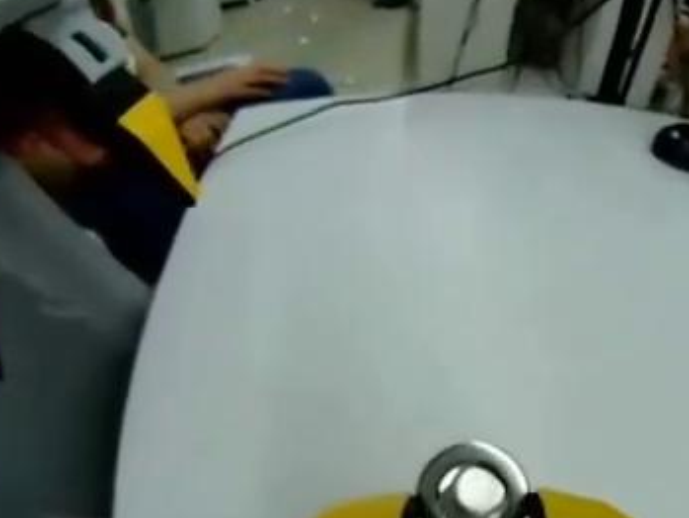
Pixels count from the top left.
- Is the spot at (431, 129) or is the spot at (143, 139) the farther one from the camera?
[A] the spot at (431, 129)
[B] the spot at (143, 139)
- [A]
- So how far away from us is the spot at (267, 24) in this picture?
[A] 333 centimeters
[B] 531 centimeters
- [A]
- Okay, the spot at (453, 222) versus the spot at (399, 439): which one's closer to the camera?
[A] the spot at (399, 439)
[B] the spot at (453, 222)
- [A]
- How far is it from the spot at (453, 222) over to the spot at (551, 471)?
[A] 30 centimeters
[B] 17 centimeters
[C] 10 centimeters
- [B]
